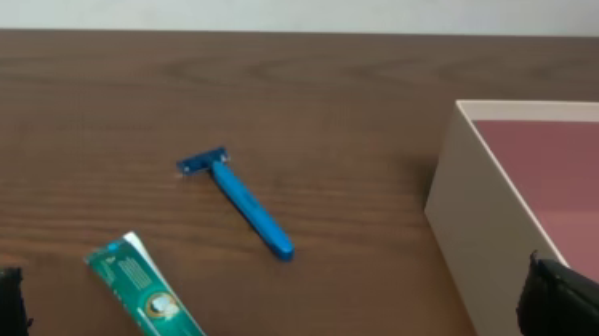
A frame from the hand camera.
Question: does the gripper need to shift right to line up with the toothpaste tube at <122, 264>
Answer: No.

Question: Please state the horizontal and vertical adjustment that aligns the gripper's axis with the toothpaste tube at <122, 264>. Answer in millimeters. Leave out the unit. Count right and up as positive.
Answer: -80, -141

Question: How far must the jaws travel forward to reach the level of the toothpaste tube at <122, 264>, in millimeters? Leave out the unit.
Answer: 157

